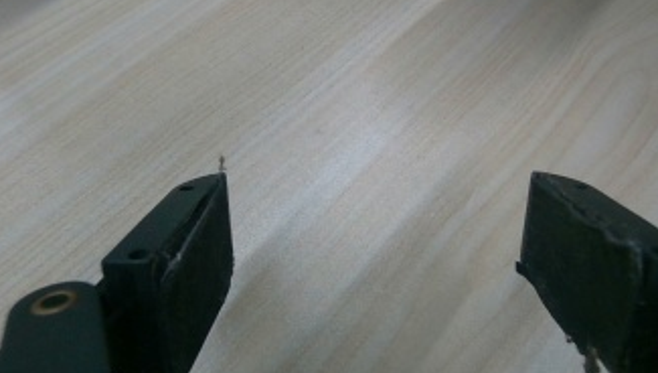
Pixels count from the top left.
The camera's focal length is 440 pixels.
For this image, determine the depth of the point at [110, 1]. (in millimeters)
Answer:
The point at [110, 1] sits about 158 mm away.
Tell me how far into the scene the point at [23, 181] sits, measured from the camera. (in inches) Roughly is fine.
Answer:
Close to 5 in.
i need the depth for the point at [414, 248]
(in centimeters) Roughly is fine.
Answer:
12 cm or so.
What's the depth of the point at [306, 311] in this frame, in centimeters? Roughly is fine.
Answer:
Close to 12 cm.
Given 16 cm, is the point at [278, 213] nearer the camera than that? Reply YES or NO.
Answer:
YES
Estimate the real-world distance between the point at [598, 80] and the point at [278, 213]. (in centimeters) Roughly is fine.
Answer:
Roughly 12 cm.
